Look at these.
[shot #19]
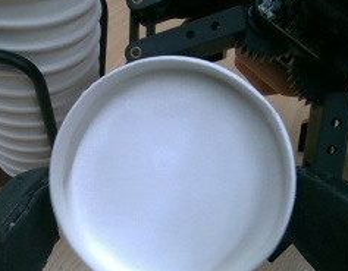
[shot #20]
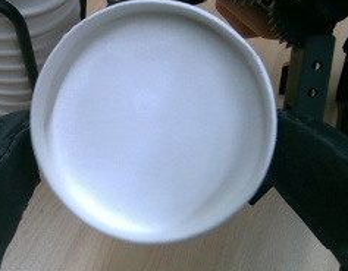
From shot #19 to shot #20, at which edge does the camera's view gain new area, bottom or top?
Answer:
bottom
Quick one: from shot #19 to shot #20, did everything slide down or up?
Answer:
up
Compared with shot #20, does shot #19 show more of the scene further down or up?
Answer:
up
